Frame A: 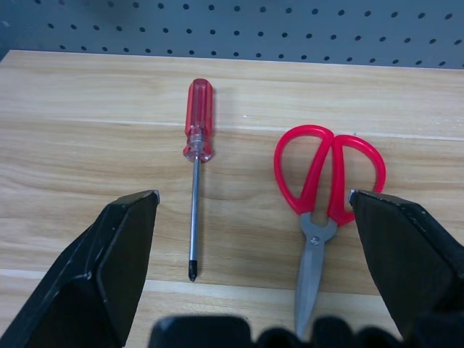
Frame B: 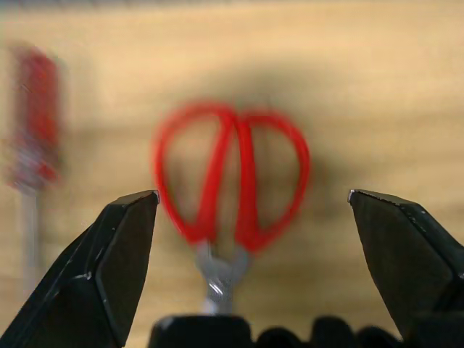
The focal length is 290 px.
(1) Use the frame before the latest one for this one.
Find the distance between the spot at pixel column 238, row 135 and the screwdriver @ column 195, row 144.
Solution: roughly 43 millimetres
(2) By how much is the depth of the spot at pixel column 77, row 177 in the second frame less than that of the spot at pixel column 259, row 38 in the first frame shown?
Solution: 128 millimetres
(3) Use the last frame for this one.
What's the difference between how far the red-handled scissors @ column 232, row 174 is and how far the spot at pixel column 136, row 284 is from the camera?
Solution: roughly 78 millimetres
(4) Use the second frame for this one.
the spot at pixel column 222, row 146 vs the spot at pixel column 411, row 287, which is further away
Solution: the spot at pixel column 222, row 146
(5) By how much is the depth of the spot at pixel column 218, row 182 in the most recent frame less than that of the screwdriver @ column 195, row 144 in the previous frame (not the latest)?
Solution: 75 millimetres
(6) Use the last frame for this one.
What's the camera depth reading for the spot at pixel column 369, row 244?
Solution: roughly 92 millimetres
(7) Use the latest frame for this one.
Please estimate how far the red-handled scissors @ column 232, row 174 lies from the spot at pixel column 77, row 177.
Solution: roughly 85 millimetres
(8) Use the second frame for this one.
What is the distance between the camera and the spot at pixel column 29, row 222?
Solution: roughly 146 millimetres
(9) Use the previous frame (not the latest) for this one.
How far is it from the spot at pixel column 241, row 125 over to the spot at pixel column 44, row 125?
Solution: roughly 181 millimetres
